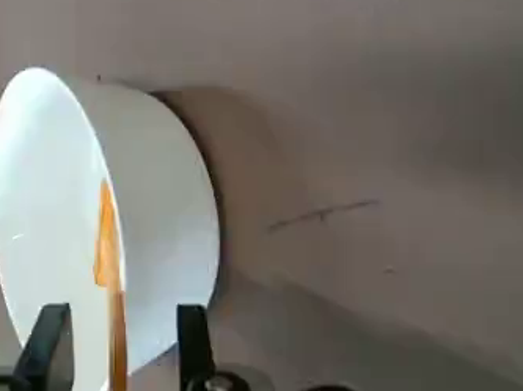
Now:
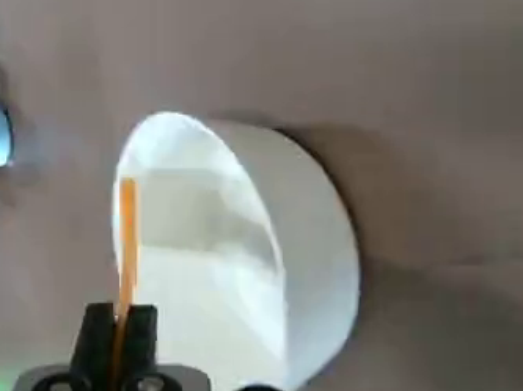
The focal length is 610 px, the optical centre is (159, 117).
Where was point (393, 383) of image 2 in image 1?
[253, 362]
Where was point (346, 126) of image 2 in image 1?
[214, 90]
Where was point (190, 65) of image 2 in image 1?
[81, 35]
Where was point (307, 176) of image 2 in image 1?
[169, 141]
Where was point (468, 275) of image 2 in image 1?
[320, 242]
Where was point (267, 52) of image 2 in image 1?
[147, 17]
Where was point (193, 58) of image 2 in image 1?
[84, 28]
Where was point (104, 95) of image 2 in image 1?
[7, 72]
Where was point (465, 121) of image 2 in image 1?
[318, 78]
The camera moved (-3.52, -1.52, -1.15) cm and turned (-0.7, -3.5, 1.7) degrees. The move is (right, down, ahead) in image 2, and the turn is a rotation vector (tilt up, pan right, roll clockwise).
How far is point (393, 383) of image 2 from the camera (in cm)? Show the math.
Same point in image 1: (253, 362)
Lens distortion: small
With the camera's turn undone = (253, 362) rotated by (0.7, 3.5, -1.7) degrees = (298, 353)
Shift in x = 298 - 393 = -95 px
Pixels from centre = 298 - 159 = 139 px
Depth = (focal length * move right - pixels from centre * move ahead) / shift = (610 * (-3.52) - 139 * (-1.15)) / (-95) = (-2147.2 - (-159.85)) / (-95) = -1987.35 / (-95) = 20.9 cm
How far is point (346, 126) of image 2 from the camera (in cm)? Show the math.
Same point in image 1: (214, 90)
Lens distortion: small
With the camera's turn undone = (214, 90) rotated by (0.7, 3.5, -1.7) degrees = (251, 80)
Shift in x = 251 - 346 = -95 px
Pixels from centre = 251 - 159 = 92 px
Depth = (focal length * move right - pixels from centre * move ahead) / shift = (610 * (-3.52) - 92 * (-1.15)) / (-95) = (-2147.2 - (-105.8)) / (-95) = -2041.4 / (-95) = 21.5 cm
